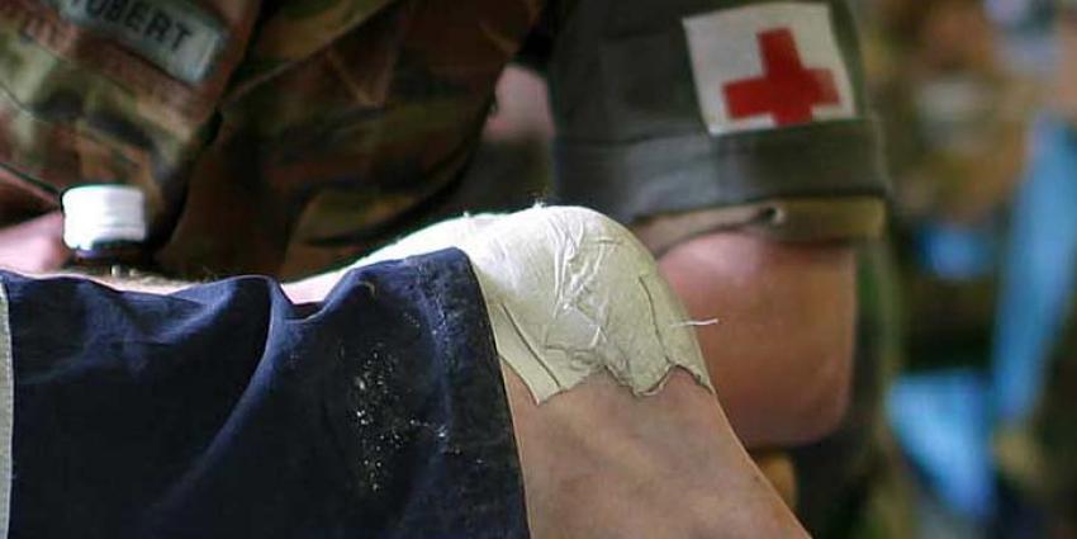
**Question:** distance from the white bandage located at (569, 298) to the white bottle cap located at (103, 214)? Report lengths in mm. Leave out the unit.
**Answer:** 313

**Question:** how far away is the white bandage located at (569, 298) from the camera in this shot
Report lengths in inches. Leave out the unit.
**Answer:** 50.3

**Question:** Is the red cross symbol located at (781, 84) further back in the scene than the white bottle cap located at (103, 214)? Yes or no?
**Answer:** yes

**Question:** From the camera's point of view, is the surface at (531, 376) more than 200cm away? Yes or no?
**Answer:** no

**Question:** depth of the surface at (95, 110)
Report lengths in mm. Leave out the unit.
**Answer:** 1633

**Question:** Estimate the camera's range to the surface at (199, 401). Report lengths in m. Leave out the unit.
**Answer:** 1.212

